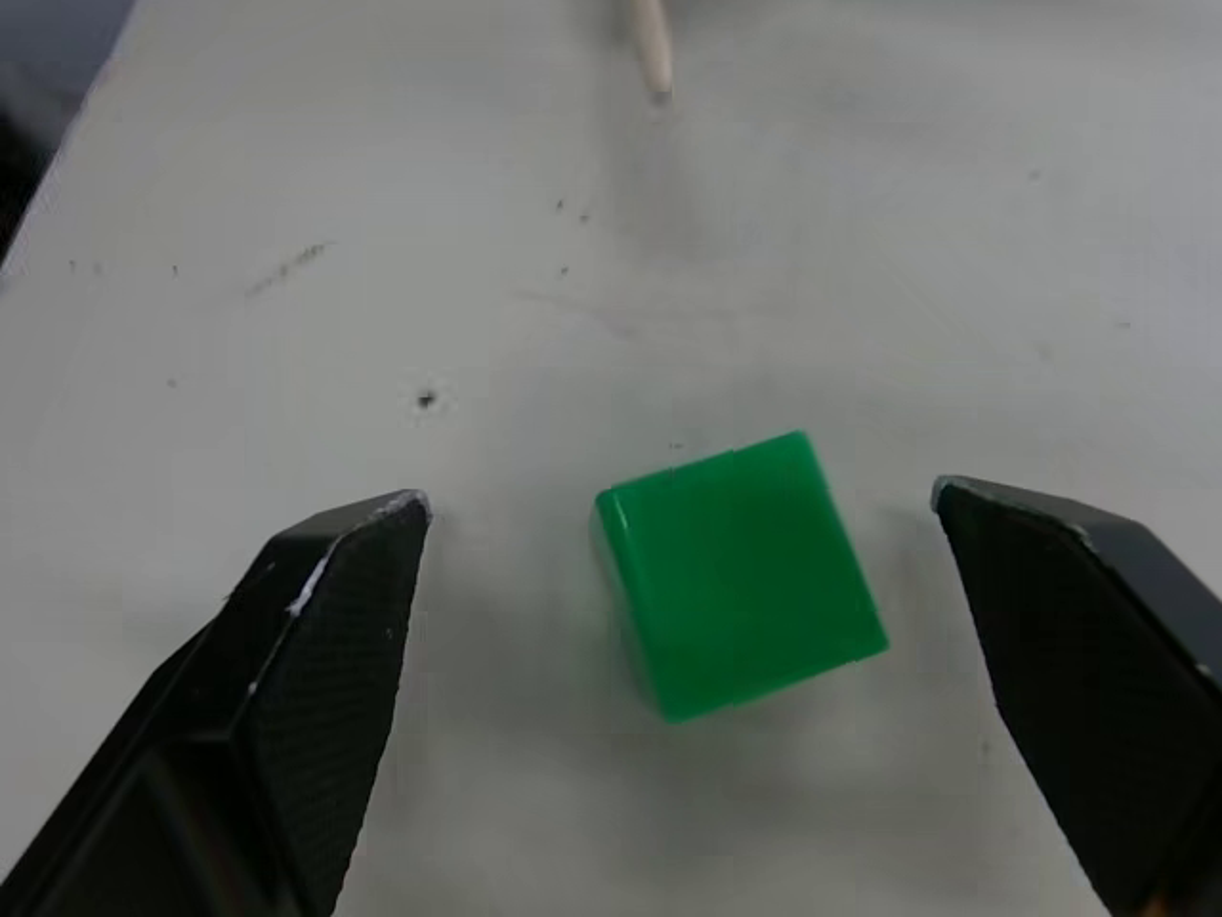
- The small green plastic block at (745,593) is how far from the camera?
a: 3.6 inches
b: 1.7 inches
c: 7.3 inches
- a: 3.6 inches
- Determine the physical width of the small green plastic block at (745,593).
a: 1.8 inches
b: 1.1 inches
c: 3.0 inches
- b: 1.1 inches
